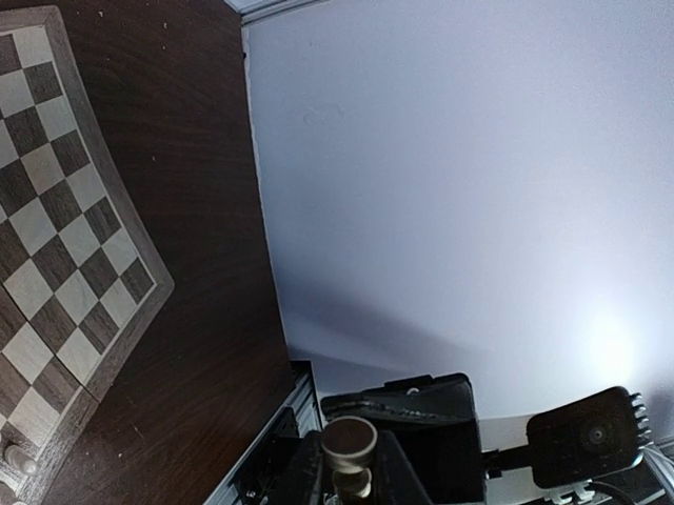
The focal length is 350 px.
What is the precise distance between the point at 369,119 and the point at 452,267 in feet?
0.97

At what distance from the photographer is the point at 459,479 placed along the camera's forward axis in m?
0.13

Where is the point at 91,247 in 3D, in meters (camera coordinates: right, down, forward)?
(-0.196, -0.011, 0.224)

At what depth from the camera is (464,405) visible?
14.5 cm

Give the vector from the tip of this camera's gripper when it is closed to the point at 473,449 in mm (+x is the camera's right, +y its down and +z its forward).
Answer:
(56, 31, 45)

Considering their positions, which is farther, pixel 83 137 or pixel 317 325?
pixel 317 325

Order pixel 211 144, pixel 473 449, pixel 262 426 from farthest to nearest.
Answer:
pixel 262 426, pixel 211 144, pixel 473 449

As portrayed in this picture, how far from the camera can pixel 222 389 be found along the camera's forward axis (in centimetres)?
40.8

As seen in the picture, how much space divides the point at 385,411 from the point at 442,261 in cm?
50.7

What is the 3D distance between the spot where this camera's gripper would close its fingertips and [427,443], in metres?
0.08

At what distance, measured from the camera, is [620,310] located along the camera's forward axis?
534 mm

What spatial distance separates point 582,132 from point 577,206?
135 mm

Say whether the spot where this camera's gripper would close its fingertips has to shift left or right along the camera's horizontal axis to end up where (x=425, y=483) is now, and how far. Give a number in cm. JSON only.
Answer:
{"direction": "right", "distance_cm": 3.6}

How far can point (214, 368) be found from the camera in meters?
0.40

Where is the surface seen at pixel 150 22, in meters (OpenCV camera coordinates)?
(-0.234, -0.286, 0.311)

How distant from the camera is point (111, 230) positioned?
247 millimetres

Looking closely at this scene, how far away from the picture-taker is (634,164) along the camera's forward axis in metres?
0.49

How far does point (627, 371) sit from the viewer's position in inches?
21.31

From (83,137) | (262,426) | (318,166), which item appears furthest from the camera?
(318,166)

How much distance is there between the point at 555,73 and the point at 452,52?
0.19 metres

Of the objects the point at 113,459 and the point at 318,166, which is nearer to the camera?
the point at 113,459

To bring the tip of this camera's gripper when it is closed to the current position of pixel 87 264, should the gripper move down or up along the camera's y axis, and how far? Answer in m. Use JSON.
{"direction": "up", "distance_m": 0.051}

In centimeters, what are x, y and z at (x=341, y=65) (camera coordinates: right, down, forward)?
(-0.9, -35.8, 57.8)

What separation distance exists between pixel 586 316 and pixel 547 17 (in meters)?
0.56

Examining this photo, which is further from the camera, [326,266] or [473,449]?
[326,266]

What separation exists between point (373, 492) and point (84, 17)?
0.42 metres

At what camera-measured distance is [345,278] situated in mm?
640
